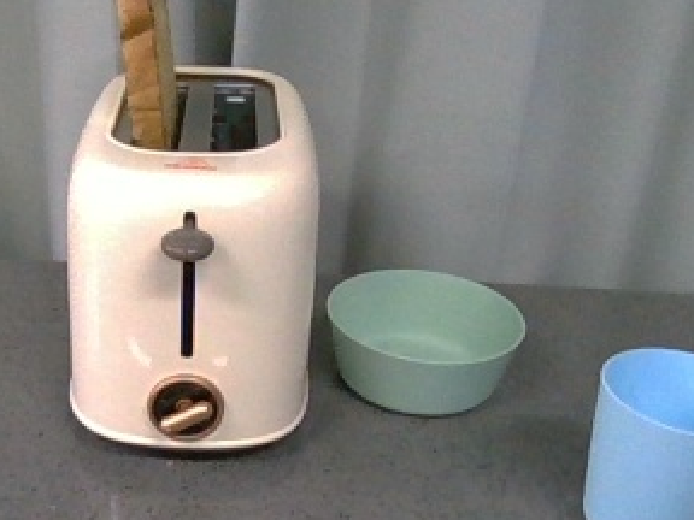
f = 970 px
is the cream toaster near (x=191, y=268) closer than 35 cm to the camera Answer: No
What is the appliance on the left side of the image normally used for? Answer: It is normally used for toasting slices of bread.
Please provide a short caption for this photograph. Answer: Toaster, bowl and cup on a grey surface
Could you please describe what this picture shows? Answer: The picture shows a cream toaster with a slice of bread-like material in one slot, standing beside a green bowl and a light blue cup on a grey surface in front of a grey curtain.
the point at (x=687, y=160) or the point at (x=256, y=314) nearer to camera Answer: point at (x=256, y=314)
